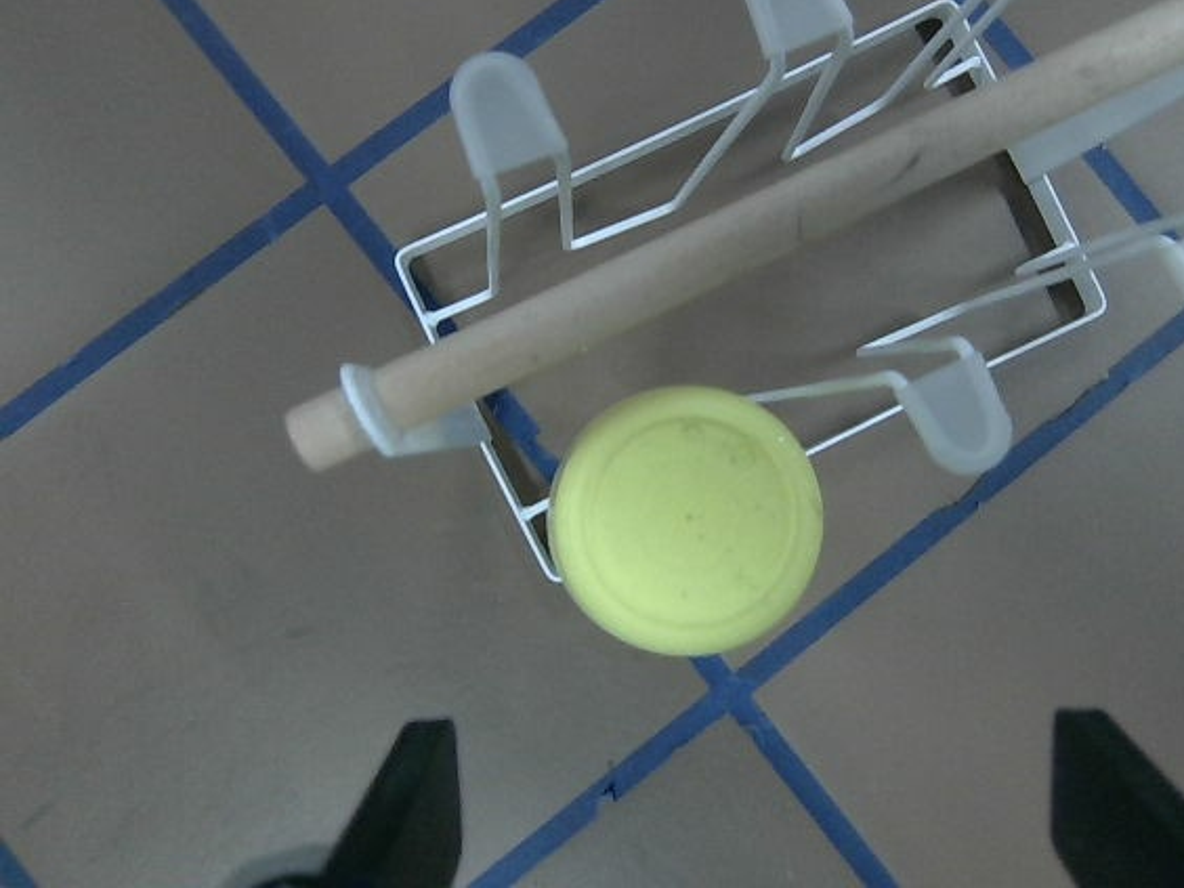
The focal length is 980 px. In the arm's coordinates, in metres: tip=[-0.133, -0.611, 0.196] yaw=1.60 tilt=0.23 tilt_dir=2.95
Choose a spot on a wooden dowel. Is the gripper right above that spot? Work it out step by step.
Wooden dowel: at (832, 194)
Where the gripper would land: (684, 604)
Offset right in the picture ≈ 0.021 m
Offset up in the picture ≈ 0.095 m
Picture right, in the arm's axes = (cos(yaw), sin(yaw)) = (cos(1.60), sin(1.60)) = (-0.029, 1.000)
Picture up, in the arm's axes = (-sin(yaw), cos(yaw)) = (-1.000, -0.029)
Move = offset right * picture right + offset up * picture up = 0.021 * (-0.029, 1.000) + 0.095 * (-1.000, -0.029) = (-0.096, 0.018) m
Target = tip + move = (-0.133, -0.611) + (-0.096, 0.018) = (-0.229, -0.593) m
Length of the move = sqrt((-0.096)^2 + 0.018^2) = 0.098 m
Lined up (within 0.02 m)? 0.098 >= 0.02, so no
